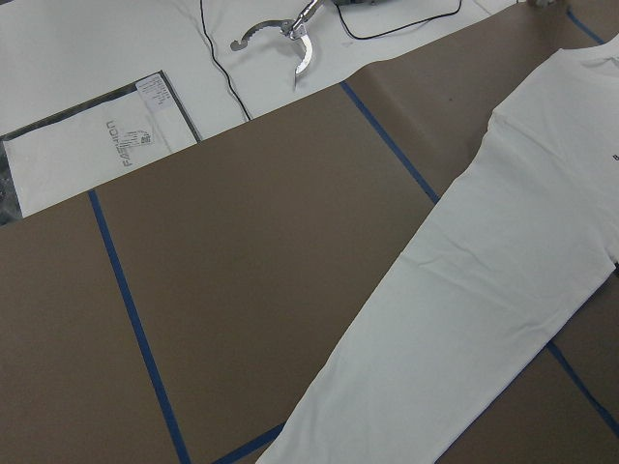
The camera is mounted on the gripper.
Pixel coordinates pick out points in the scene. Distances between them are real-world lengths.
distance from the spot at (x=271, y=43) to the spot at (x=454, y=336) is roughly 0.674 meters
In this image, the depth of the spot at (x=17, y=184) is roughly 0.765 meters.
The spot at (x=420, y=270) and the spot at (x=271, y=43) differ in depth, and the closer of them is the spot at (x=420, y=270).
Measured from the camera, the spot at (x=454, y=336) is 0.503 meters away.
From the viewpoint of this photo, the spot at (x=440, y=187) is 0.596 meters away.
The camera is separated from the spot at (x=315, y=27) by 0.910 meters.
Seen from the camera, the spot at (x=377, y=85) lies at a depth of 0.685 meters.
